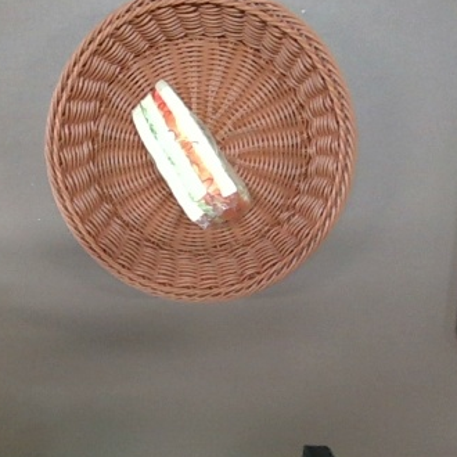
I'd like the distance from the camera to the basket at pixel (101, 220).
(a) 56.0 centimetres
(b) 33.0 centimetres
a
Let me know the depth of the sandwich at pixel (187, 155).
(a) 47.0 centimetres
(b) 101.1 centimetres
a
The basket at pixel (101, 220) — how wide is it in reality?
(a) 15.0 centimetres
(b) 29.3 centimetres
b
